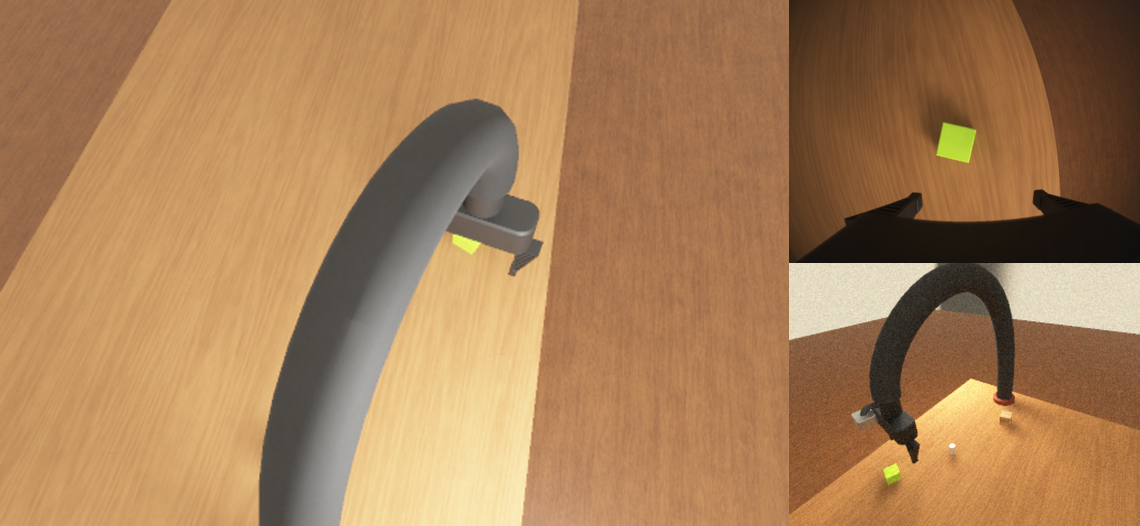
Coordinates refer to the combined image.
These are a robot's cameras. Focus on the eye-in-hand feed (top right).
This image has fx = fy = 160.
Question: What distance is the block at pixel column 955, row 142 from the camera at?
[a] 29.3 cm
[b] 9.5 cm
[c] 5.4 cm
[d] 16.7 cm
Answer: d

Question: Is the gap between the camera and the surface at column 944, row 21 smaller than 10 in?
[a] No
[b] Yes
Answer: b

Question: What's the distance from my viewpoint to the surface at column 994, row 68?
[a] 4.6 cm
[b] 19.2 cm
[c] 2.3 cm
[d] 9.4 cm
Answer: b

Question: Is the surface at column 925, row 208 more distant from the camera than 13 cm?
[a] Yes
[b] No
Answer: a

